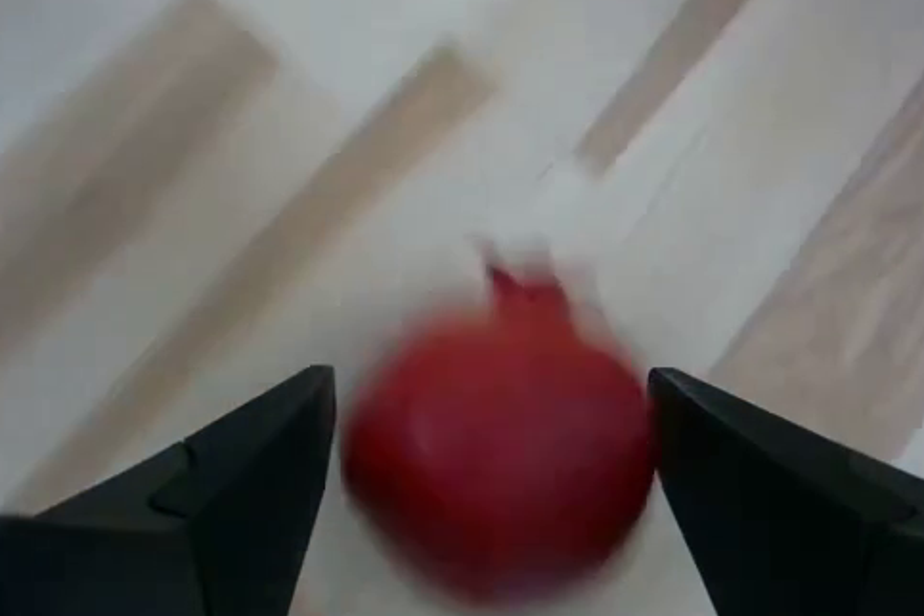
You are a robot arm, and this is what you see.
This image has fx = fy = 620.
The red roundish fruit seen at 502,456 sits 30 mm from the gripper's fingertips.
